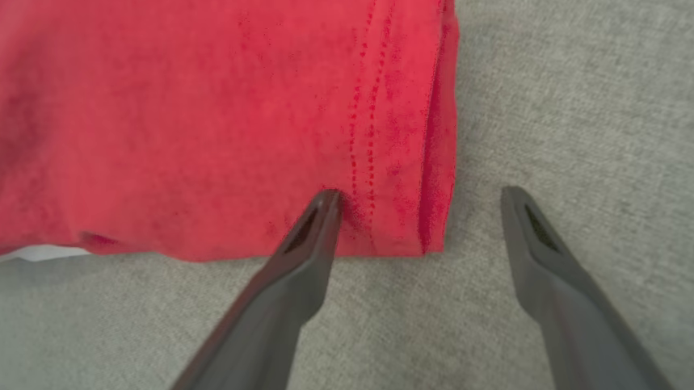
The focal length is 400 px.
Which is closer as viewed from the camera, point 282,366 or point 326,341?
point 282,366

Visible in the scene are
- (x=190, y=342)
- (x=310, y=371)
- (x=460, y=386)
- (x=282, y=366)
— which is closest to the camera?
(x=282, y=366)

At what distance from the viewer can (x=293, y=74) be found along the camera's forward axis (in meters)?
0.104

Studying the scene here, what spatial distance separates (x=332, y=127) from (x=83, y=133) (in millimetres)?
80

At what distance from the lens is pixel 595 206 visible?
9.2cm

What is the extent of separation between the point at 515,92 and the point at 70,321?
19.3 cm

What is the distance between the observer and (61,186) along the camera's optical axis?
13.7cm

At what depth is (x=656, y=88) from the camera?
9.1 cm

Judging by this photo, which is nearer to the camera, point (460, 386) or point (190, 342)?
point (460, 386)

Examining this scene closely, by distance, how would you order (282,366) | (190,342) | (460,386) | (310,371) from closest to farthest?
(282,366)
(460,386)
(310,371)
(190,342)

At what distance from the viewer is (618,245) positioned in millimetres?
88

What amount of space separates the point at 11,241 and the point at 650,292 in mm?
197

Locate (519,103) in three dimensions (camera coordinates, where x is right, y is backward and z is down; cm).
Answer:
(4.9, -10.7, -2.6)

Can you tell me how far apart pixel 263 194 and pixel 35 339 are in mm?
147

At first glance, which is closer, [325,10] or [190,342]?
[325,10]

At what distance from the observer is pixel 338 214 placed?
0.105 metres

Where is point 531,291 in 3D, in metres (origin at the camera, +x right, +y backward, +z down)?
(0.040, -0.083, 0.021)

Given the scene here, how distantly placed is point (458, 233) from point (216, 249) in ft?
0.241

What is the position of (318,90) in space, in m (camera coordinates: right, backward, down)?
(-0.007, -0.102, -0.027)

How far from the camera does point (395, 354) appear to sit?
0.357ft

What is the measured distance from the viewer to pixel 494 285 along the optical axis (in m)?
0.100

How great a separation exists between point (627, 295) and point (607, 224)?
17mm

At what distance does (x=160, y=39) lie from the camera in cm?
11.5
